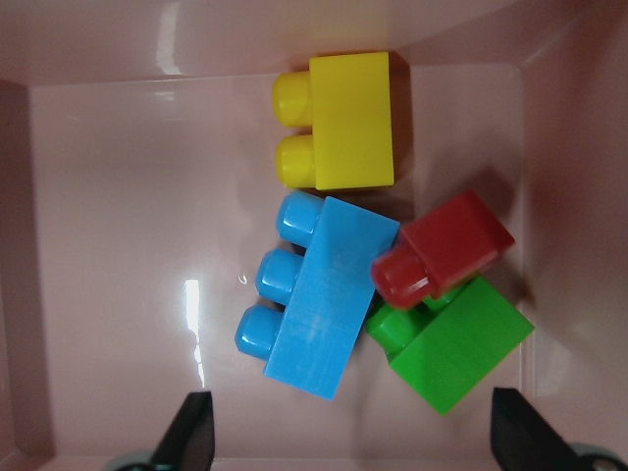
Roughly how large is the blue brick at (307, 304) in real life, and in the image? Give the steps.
Real span ≈ 9.2 cm
Edges: (279, 380), (345, 203)
Span in the image = √((345 − 279)² + (380 − 203)²) = 189 px
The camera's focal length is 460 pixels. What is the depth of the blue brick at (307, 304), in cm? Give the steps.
Depth = focal length × real span / span in the image = 460 × 9.2 / 189 = 22.4 cm
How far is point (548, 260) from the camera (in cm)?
22.4
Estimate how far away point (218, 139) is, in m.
0.245
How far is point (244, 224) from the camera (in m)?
0.250
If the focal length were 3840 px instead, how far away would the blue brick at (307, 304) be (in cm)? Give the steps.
Depth = focal length × real span / span in the image = 3840 × 9.2 / 189 = 186.9 cm
